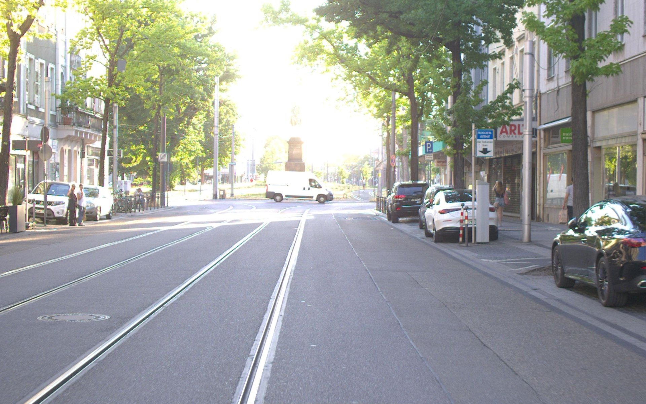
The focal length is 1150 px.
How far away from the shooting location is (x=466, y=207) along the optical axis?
32.3 m

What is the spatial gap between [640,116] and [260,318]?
2242 cm

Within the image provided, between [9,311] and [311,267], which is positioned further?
[311,267]

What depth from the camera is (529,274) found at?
68.2ft

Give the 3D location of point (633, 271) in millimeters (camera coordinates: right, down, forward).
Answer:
(3882, 904, 14330)

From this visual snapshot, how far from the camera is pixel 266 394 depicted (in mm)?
8334

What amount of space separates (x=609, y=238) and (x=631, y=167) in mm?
25065

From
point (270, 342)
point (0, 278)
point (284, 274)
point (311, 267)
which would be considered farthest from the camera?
point (311, 267)

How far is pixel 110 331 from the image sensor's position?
11725 millimetres

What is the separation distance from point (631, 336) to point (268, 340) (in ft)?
13.3

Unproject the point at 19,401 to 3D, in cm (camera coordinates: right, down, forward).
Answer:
(-209, 140, 800)

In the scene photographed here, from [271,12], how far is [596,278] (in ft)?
124

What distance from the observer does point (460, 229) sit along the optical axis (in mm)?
32374

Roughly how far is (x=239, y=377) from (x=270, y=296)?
6619mm

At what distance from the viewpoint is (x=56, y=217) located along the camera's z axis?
135ft

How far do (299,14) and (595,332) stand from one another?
4333 centimetres

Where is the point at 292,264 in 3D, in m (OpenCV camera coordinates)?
(-0.53, 1.25, 21.66)

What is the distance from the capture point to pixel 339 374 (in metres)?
9.20

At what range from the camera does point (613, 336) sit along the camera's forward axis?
1224 cm

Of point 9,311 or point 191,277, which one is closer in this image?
point 9,311

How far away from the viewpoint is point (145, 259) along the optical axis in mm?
22845

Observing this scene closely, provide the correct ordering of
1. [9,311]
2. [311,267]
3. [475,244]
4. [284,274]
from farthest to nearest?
[475,244] → [311,267] → [284,274] → [9,311]

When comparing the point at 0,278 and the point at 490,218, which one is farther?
the point at 490,218
